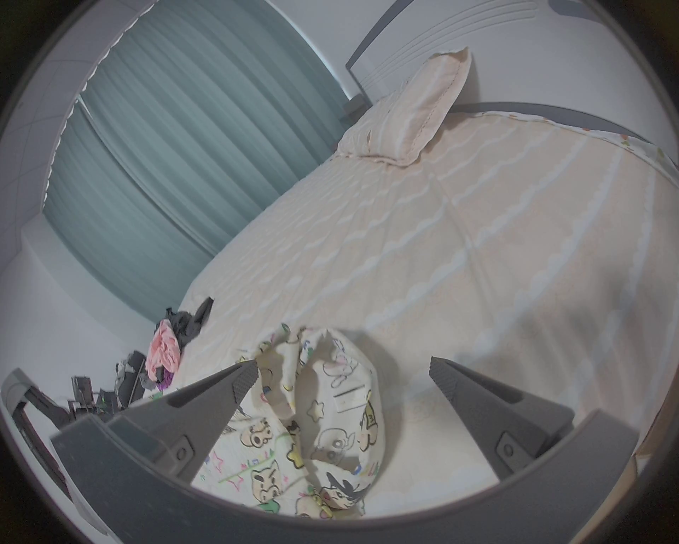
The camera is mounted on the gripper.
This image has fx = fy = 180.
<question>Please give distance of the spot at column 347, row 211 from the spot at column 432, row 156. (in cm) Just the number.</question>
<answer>22.6</answer>
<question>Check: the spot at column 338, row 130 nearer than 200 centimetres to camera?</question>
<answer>Yep</answer>
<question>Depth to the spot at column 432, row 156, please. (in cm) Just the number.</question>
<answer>33.0</answer>
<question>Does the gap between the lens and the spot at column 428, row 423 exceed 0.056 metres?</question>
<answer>Yep</answer>
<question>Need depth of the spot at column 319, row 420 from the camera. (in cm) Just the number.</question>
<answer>12.9</answer>
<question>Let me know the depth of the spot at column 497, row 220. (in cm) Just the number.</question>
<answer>16.3</answer>
